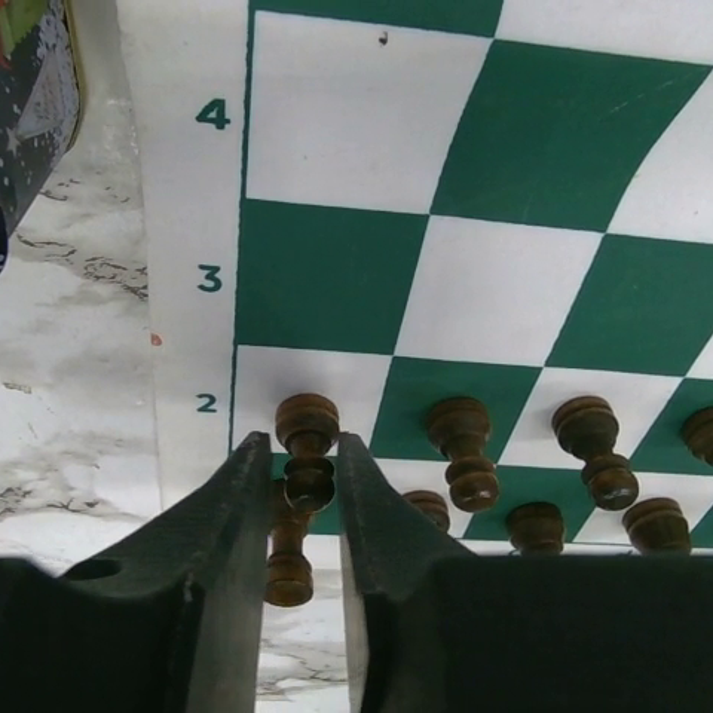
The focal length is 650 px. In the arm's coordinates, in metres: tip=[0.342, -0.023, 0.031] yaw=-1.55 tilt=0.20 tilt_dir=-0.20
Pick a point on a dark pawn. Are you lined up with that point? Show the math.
Dark pawn: at (308, 453)
Spot straight below the gripper: (304, 445)
Gap right in the image ≈ 0.000 m
Gap up in the image ≈ -0.003 m
Image right, in the arm's axes = (cos(yaw), sin(yaw)) = (cos(-1.55), sin(-1.55)) = (0.021, -1.000)
Image up, in the arm's axes = (-sin(yaw), cos(yaw)) = (1.000, 0.021)
Move = gap right · image right + gap up · image up = 0.000 · (0.021, -1.000) + (-0.003) · (1.000, 0.021) = (-0.003, 0.000) m
Goal = tip + move = (0.342, -0.023) + (-0.003, 0.000) = (0.339, -0.023) m
Distance to move = √((-0.003)² + 0.000²) = 0.003 m
Lined up (within 0.02 m)? 0.003 < 0.02, so yes
